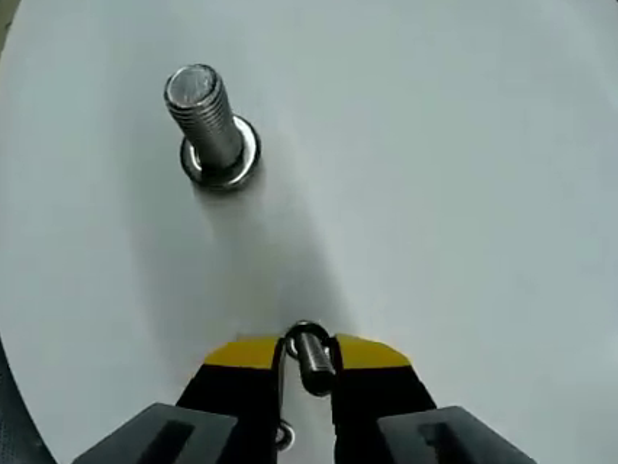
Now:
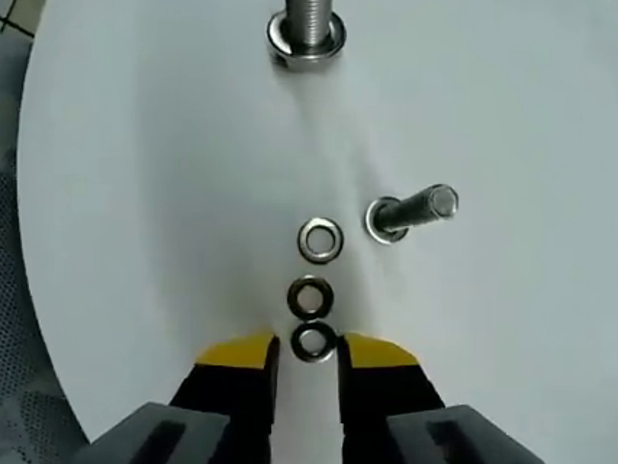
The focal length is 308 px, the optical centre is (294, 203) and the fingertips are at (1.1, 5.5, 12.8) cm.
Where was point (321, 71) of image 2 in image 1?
[239, 188]
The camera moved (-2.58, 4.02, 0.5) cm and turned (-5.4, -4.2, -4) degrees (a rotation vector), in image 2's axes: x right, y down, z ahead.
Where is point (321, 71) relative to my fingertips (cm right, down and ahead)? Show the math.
Same point in image 1: (239, 188)
Lens distortion: too large to triangulate
Estimated depth: about 13.9 cm
Right of the camera: about 1.3 cm
Down from the camera: about -6.4 cm
Offset = (right, down, depth) - fingertips = (1.3, -6.4, 13.9) - (1.1, 5.5, 12.8) = (0.2, -11.9, 1.1) cm
Would the fingertips close on that exact spot? no
